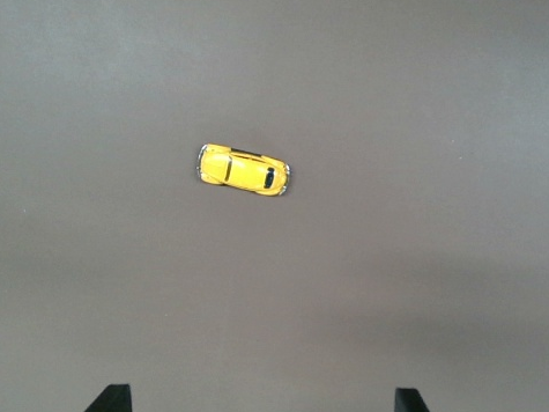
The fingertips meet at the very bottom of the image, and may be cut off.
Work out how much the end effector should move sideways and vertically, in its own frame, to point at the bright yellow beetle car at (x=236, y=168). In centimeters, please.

5.7 left, then 9.5 up

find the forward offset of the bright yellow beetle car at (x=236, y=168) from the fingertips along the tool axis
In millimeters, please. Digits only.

381

